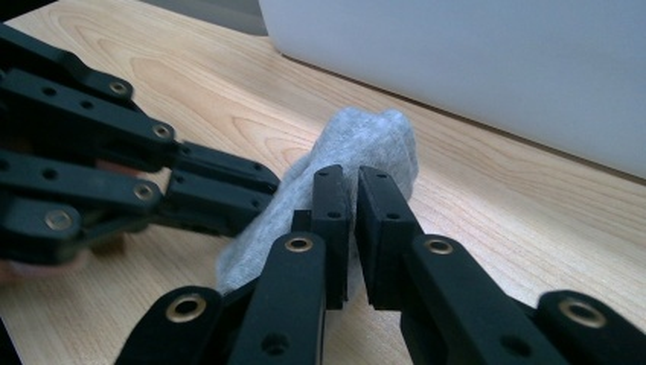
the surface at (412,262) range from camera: 7 cm
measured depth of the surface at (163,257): 15 cm
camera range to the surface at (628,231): 13 cm
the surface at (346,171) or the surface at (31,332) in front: the surface at (346,171)
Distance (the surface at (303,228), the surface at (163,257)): 9 cm
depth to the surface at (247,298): 6 cm
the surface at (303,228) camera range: 8 cm
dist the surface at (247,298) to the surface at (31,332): 13 cm
